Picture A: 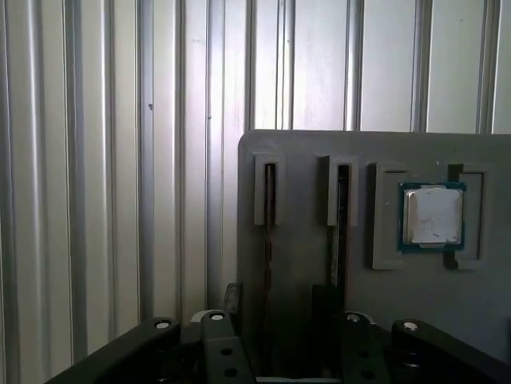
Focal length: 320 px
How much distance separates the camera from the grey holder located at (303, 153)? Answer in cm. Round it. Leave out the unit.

17

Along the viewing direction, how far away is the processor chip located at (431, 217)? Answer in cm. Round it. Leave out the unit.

17

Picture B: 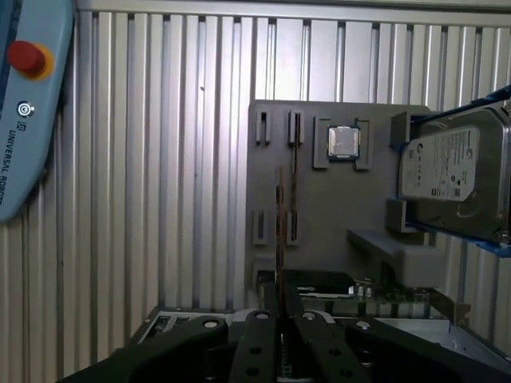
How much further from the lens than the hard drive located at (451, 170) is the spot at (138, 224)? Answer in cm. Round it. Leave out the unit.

10

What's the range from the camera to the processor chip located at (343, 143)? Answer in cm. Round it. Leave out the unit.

34

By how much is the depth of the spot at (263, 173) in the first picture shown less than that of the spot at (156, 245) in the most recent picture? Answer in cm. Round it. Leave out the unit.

21

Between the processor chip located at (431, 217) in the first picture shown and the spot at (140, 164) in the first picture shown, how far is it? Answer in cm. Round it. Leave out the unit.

16

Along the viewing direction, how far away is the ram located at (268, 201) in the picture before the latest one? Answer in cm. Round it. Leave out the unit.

16

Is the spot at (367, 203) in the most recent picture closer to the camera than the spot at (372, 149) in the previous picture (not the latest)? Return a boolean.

false

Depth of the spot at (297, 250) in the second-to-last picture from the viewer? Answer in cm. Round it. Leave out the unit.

18

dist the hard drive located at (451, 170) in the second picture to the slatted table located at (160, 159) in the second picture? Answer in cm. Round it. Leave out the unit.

29

